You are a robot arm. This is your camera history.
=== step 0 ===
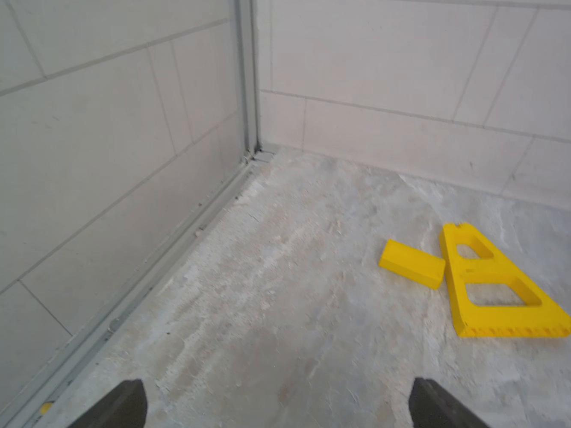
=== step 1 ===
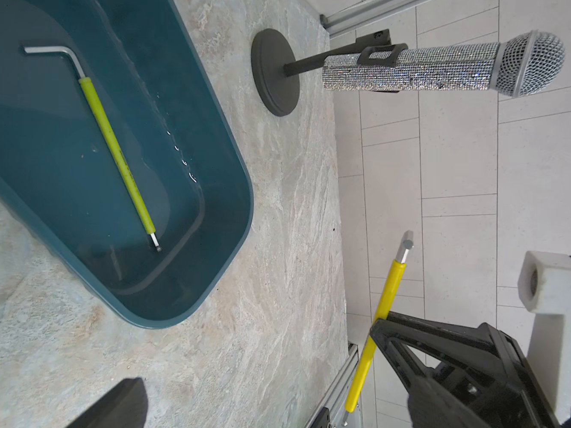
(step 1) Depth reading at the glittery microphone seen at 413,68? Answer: 29.5 centimeters.
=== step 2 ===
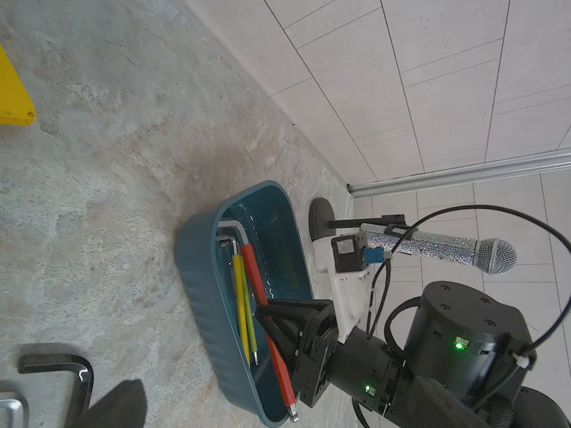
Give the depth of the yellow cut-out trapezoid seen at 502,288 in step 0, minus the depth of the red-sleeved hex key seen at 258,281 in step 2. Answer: -7.8 centimeters.
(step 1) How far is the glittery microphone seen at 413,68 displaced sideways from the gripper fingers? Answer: Right 13.8 centimeters.
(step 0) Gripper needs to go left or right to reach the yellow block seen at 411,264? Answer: Right.
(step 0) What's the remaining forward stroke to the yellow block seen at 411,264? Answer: 17.7 centimeters.
